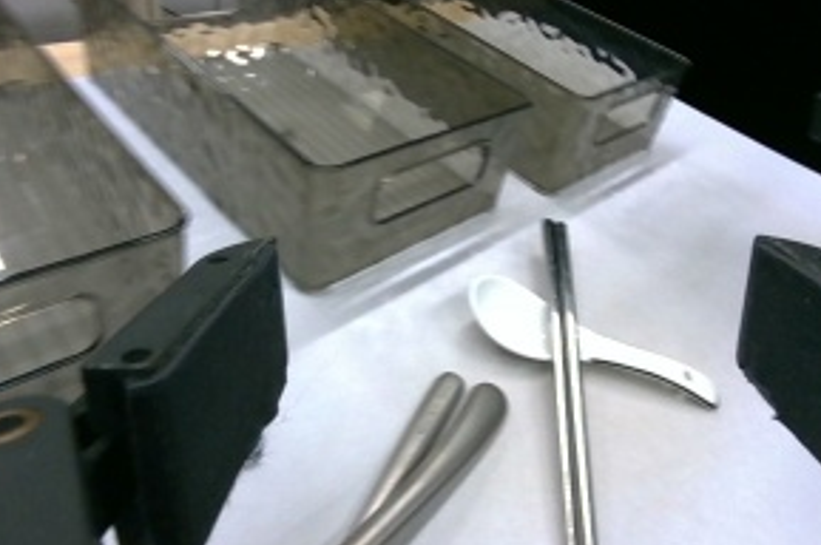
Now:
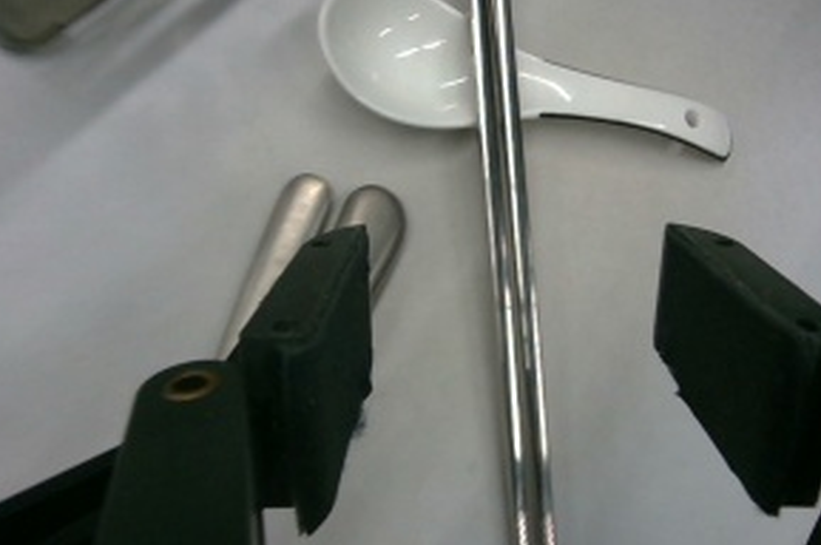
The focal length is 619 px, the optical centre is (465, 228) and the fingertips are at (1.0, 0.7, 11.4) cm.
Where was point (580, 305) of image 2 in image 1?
[618, 478]
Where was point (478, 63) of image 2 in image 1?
[556, 327]
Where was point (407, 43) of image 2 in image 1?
[514, 313]
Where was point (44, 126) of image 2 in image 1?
[310, 328]
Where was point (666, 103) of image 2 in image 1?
[671, 365]
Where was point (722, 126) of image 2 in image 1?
[710, 385]
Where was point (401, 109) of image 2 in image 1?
[511, 342]
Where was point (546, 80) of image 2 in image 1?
[596, 343]
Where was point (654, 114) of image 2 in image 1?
[664, 369]
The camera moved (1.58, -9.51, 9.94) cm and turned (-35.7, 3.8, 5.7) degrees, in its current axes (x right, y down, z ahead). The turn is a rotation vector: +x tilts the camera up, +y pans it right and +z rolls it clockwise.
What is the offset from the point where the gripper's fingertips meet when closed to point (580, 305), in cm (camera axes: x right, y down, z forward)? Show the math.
Same point in image 1: (618, 478)
Lens distortion: small
With the camera's turn undone = (618, 478) rotated by (35.7, -3.8, -5.7) degrees = (572, 63)
Parallax in y = 63 - 305 = -242 px
Pixels from centre = 63 - 228 = -165 px
Depth = (focal length * move down - pixels from centre * move ahead) / parallax = (619 * (-9.51) - (-165) * 9.94) / (-242) = (-5886.69 - (-1640.1)) / (-242) = -4246.59 / (-242) = 17.5 cm
Right of the camera = (x - centre x) * depth / focal length = (580 - 465) * 17.5 / 619 = 3.3 cm
Down from the camera = (y - centre y) * depth / focal length = (305 - 228) * 17.5 / 619 = 2.2 cm
From the fingertips = (right, down, depth) - fingertips = (3.3, 2.2, 17.5) - (1.0, 0.7, 11.4) = (2.3, 1.5, 6.1) cm
Between the fingers? no
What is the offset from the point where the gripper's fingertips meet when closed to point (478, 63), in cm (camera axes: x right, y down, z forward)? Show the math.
Same point in image 1: (556, 327)
Lens distortion: small
With the camera's turn undone = (556, 327) rotated by (35.7, -3.8, -5.7) degrees = (510, -90)
Parallax in y = -90 - 63 = -153 px
Pixels from centre = -90 - 228 = -318 px
Depth = (focal length * move down - pixels from centre * move ahead) / parallax = (619 * (-9.51) - (-318) * 9.94) / (-153) = (-5886.69 - (-3160.92)) / (-153) = -2725.77 / (-153) = 17.8 cm
Right of the camera = (x - centre x) * depth / focal length = (478 - 465) * 17.8 / 619 = 0.4 cm
Down from the camera = (y - centre y) * depth / focal length = (63 - 228) * 17.8 / 619 = -4.7 cm
From the fingertips = (right, down, depth) - fingertips = (0.4, -4.7, 17.8) - (1.0, 0.7, 11.4) = (-0.6, -5.4, 6.4) cm
Between the fingers? no
